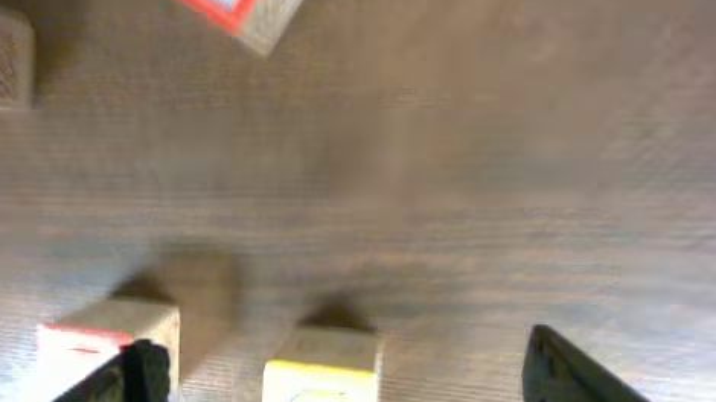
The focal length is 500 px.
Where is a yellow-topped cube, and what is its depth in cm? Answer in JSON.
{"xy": [323, 369], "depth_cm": 13.2}
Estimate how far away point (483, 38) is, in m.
0.146
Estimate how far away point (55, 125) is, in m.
0.173
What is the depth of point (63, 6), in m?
0.170
